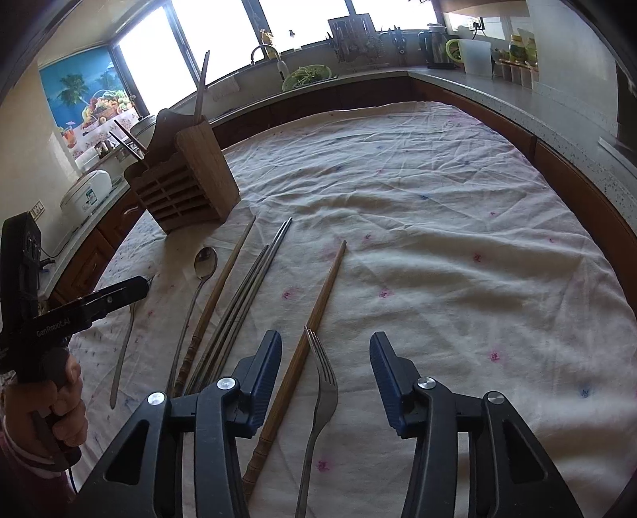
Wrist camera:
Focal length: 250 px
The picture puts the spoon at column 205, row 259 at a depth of 25.7 centimeters.
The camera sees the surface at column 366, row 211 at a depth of 23.4 centimeters.
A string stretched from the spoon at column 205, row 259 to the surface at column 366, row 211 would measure 18.4 centimeters.
